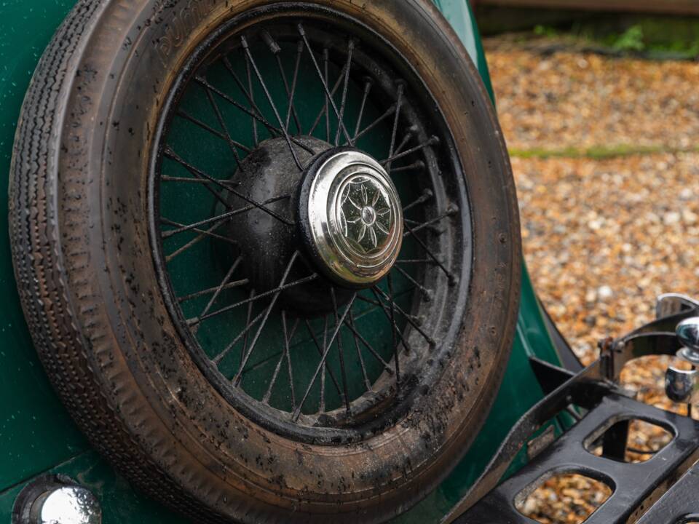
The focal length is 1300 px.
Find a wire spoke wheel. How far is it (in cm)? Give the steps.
Pixel: (261, 234)
Opposite edges: (276, 19), (337, 438)
Apparent size = sqrt((337 - 276)^2 + (438 - 19)^2) = 423 px
Actual size ≈ 48.5 cm
Distance from the camera = focal length * actual size / apparent size = 1300 * 48.5 / 423 = 149.1 cm
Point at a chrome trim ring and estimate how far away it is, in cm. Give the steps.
Pixel: (353, 217)
Opposite edges: (343, 151), (365, 286)
Apparent size = sqrt((365 - 343)^2 + (286 - 151)^2) = 137 px
Actual size ≈ 14.7 cm
Distance from the camera = focal length * actual size / apparent size = 1300 * 14.7 / 137 = 139.5 cm
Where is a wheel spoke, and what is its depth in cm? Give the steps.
Pixel: (271, 102)
Opposite edges: (242, 36), (301, 170)
Apparent size = sqrt((301 - 242)^2 + (170 - 36)^2) = 146 px
Actual size ≈ 16.0 cm
Distance from the camera = focal length * actual size / apparent size = 1300 * 16.0 / 146 = 142.5 cm
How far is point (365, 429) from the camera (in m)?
1.466
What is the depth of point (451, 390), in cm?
153.1
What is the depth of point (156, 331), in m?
1.256
